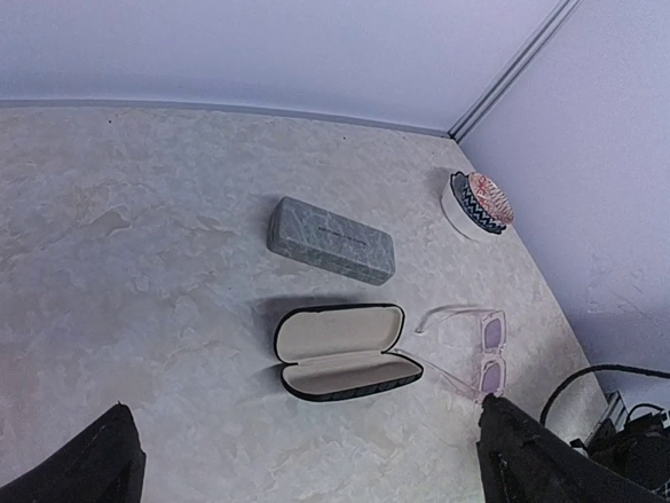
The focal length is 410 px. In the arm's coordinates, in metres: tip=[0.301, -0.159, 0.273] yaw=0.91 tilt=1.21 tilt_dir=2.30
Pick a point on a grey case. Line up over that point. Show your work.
Grey case: at (309, 234)
Where the gripper would land: (167, 482)
Offset right in the image ≈ 0.114 m
Offset up in the image ≈ 0.276 m
Image right, in the arm's axes = (cos(yaw), sin(yaw)) = (cos(0.91), sin(0.91)) = (0.614, 0.790)
Image up, in the arm's axes = (-sin(yaw), cos(yaw)) = (-0.790, 0.614)
Move = offset right * image right + offset up * image up = 0.114 * (0.614, 0.790) + 0.276 * (-0.790, 0.614) = (-0.148, 0.260) m
Target = tip + move = (0.301, -0.159) + (-0.148, 0.260) = (0.153, 0.101) m
Length of the move = sqrt((-0.148)^2 + 0.260^2) = 0.299 m
Already lined up (within 0.02 m)? 0.299 >= 0.02, so no
